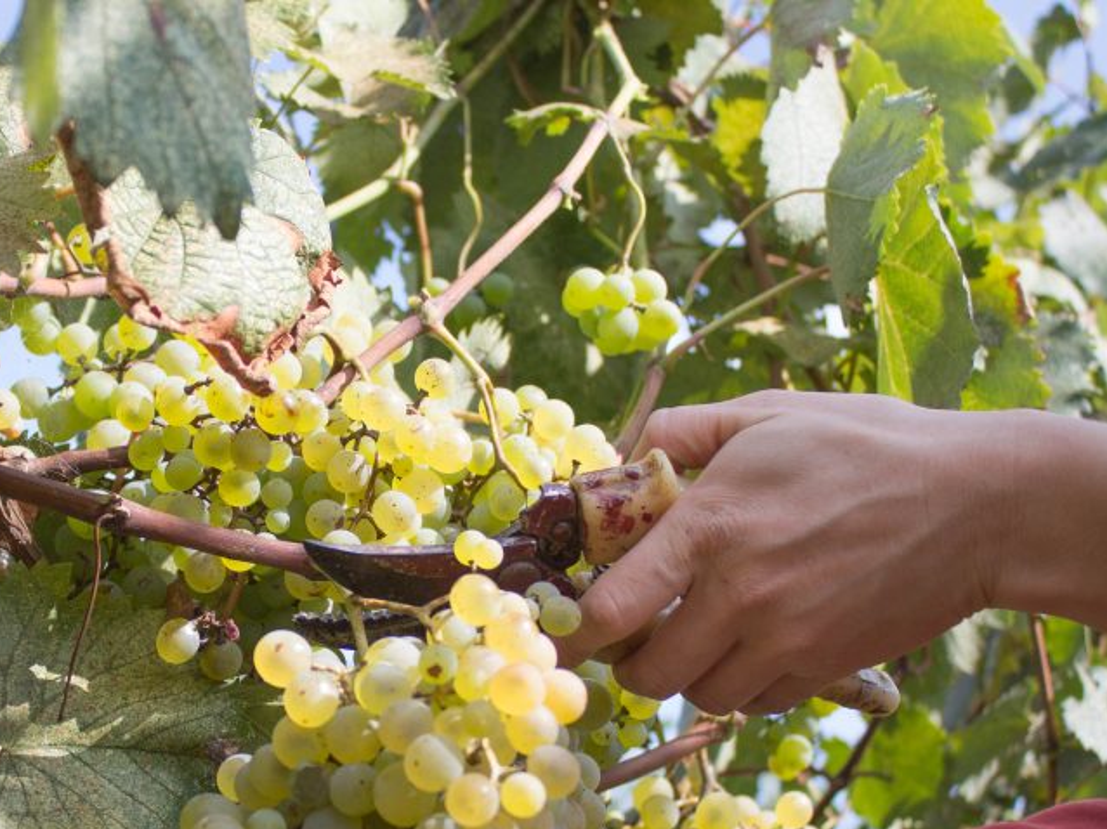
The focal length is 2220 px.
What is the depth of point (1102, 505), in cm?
73.1
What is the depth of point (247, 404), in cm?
73.5
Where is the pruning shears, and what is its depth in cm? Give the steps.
Position in the image: (561, 545)
Endpoints: (306, 545), (892, 684)
Apparent size = √((892 − 306)² + (684 − 545)²) = 602 px
True size ≈ 19.6 cm
Distance = focal length × true size ÷ apparent size = 2220 × 19.6 ÷ 602 = 72.3 cm
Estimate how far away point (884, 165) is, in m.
0.96
